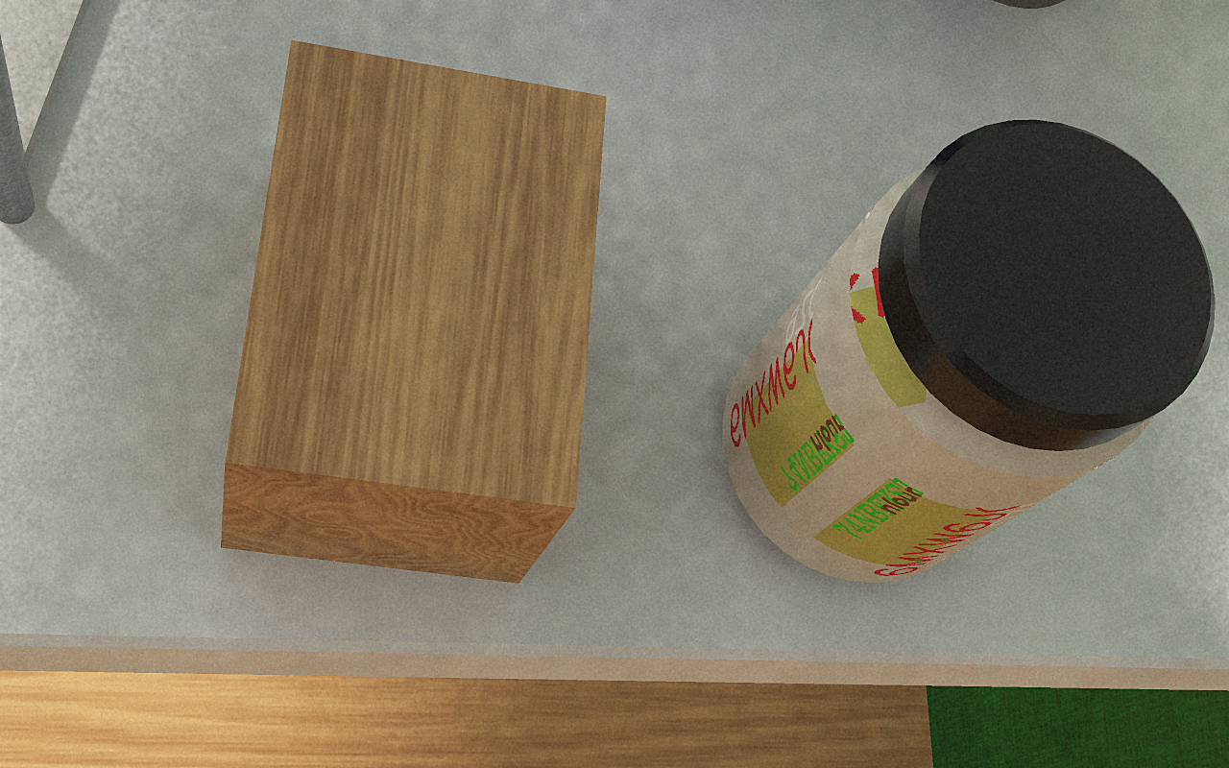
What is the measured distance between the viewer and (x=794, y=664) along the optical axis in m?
0.359

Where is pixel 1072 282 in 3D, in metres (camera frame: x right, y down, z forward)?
(0.077, -0.017, 0.277)

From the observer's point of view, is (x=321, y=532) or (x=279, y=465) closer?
(x=279, y=465)

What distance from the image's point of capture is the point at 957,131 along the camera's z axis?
410 millimetres

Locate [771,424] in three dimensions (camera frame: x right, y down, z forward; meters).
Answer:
(0.031, 0.008, 0.330)

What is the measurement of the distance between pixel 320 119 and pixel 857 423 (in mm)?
114

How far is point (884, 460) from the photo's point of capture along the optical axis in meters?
0.299

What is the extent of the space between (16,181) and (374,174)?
0.079m

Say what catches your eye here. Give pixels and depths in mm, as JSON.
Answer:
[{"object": "block", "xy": [417, 319], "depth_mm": 298}]

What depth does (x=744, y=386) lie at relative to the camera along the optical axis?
0.349m

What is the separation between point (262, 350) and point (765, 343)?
10.8 centimetres

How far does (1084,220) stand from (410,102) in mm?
125

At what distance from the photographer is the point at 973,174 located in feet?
0.919

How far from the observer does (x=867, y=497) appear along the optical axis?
0.313 metres

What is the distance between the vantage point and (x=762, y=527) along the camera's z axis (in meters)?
0.353

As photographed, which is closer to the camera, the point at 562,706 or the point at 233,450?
the point at 233,450

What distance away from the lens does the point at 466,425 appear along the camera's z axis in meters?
0.293

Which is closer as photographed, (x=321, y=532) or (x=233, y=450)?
(x=233, y=450)
